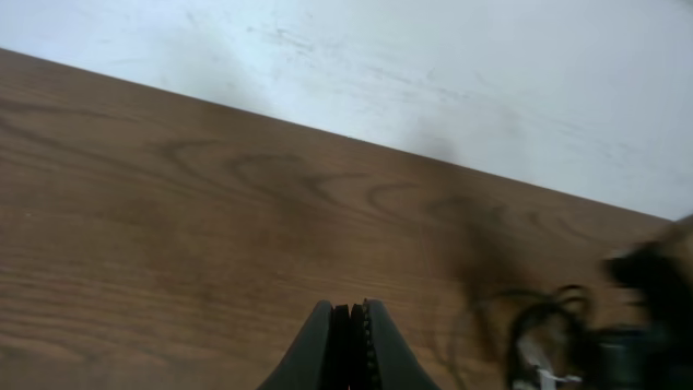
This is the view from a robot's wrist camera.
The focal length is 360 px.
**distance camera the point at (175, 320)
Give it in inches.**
It's about 14.9 in away.

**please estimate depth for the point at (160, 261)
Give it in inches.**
15.8 in or so.

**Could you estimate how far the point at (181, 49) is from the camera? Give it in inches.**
17.9 in, roughly.

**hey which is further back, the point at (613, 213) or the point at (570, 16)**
The more distant is the point at (613, 213).

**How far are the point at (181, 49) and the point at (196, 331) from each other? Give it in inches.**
Straight line: 13.6 in.

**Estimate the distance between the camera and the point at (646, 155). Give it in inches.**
Roughly 24.5 in from the viewpoint.

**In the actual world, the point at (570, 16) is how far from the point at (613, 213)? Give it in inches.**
Estimated: 21.2 in.

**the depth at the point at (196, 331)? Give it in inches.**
I'd say 14.9 in.

